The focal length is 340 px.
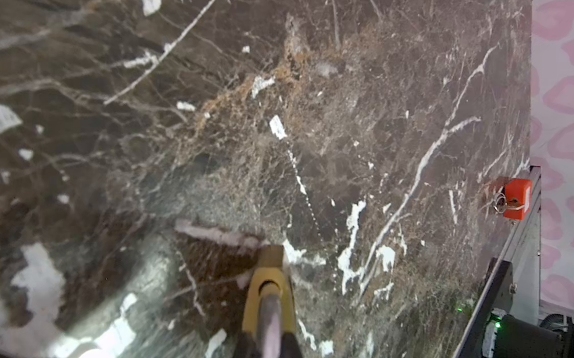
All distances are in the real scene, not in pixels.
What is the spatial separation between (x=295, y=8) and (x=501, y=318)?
0.424m

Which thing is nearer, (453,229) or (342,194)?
(342,194)

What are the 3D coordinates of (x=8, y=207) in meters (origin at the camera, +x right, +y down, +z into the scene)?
(-0.071, 0.007, 0.084)

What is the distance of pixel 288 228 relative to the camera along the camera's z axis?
0.162 metres

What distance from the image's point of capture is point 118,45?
97 mm

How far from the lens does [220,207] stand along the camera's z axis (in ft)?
0.433

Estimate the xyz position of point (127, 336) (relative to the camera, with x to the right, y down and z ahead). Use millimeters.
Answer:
(-52, 48, 112)

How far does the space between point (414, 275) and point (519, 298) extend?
40.2 centimetres

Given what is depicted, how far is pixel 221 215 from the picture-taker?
5.23 inches

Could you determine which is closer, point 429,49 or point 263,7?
point 263,7

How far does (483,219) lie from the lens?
0.394 metres

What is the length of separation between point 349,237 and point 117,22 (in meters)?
0.154

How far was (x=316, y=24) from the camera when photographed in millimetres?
159

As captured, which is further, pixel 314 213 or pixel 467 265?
pixel 467 265

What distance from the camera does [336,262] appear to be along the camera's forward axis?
196 millimetres

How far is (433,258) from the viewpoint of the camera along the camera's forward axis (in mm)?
300

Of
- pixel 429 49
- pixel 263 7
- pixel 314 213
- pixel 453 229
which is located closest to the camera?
pixel 263 7

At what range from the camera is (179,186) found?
4.65 inches

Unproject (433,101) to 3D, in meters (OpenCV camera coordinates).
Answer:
(0.109, -0.055, 0.264)

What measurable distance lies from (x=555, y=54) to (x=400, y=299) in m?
0.484

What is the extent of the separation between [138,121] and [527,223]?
62.2 cm

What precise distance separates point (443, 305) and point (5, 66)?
355 millimetres

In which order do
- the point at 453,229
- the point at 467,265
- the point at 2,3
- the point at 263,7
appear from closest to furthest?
the point at 2,3, the point at 263,7, the point at 453,229, the point at 467,265
